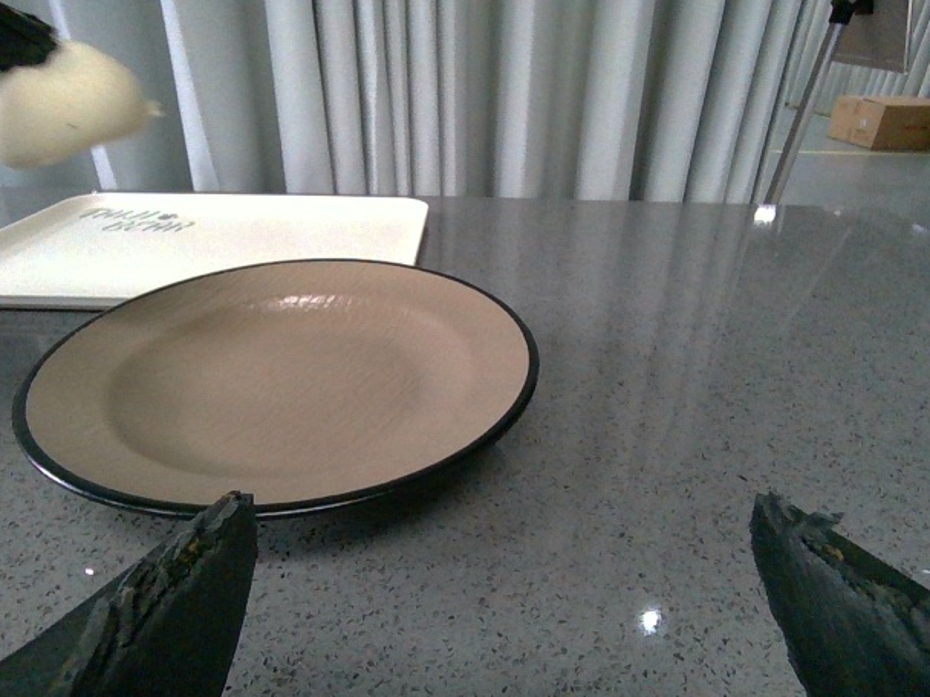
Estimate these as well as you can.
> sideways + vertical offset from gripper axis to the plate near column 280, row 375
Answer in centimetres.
Aligning the claw with the plate near column 280, row 375 in the gripper's own frame takes 9.2 cm to the left and 9.0 cm down.
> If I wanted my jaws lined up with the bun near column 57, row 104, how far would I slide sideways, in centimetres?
The lateral shift required before the jaws line up with the bun near column 57, row 104 is 17.7 cm to the left.
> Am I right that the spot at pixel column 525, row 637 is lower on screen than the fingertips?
Yes.
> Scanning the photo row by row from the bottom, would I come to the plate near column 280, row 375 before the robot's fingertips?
No.
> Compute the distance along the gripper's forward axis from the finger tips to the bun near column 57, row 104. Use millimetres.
The gripper's remaining advance to be level with the bun near column 57, row 104 is 213 mm.
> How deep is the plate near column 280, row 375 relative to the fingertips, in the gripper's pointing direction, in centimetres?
The approach-axis offset between the TCP and the plate near column 280, row 375 is 19.9 cm.
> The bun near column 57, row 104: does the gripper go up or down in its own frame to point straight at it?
To aim directly at the bun near column 57, row 104, the end effector must shift, in its own frame, up.
